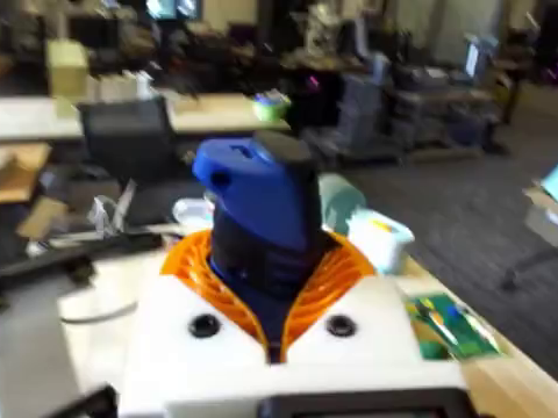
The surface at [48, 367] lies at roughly 1.0 ft from the camera.
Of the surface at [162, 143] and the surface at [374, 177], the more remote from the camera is the surface at [374, 177].
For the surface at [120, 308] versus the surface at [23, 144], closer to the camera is the surface at [120, 308].
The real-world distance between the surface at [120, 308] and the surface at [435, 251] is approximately 7.8 ft.
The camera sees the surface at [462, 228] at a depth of 10.0 ft.
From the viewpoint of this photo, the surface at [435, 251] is 9.0 ft away.
